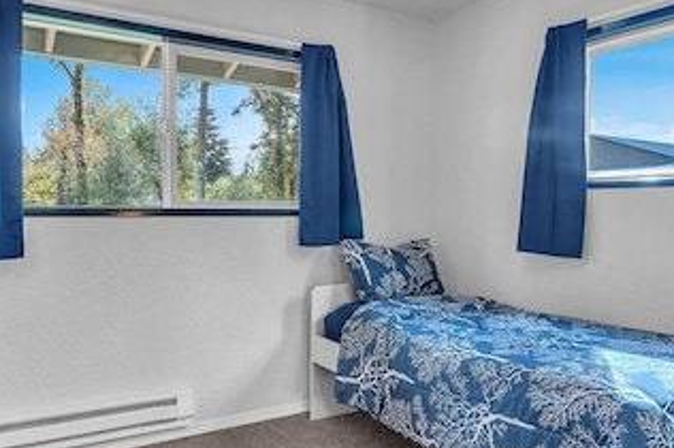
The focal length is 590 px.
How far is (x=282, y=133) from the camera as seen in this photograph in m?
3.41

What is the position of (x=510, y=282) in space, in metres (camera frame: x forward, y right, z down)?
(3.40, 0.98, 0.34)

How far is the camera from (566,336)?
2.56m

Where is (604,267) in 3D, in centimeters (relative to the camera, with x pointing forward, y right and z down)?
(293, 130, 22)

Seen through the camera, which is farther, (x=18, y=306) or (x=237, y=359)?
(x=237, y=359)

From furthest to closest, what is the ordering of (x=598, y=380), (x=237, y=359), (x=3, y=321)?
1. (x=237, y=359)
2. (x=3, y=321)
3. (x=598, y=380)

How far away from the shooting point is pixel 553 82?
122 inches

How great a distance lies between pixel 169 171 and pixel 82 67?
639 mm

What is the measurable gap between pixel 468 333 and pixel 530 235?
821 mm

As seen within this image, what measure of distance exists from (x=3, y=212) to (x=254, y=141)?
1.37 metres

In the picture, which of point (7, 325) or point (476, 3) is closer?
point (7, 325)

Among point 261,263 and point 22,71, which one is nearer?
point 22,71

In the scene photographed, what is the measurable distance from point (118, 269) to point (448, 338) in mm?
1601

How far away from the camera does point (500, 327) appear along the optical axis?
2729 mm

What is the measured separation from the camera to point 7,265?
2534 millimetres

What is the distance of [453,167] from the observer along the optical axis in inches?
148

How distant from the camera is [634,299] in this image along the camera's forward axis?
111 inches

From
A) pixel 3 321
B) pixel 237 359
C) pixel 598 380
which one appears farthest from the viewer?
pixel 237 359

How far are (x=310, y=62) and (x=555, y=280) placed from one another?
5.88 ft

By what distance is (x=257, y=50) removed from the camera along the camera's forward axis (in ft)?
10.6

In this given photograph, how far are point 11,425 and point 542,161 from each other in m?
2.85

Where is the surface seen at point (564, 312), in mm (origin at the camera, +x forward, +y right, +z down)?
(3119, 1176, 469)

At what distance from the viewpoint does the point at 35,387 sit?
2.58 meters
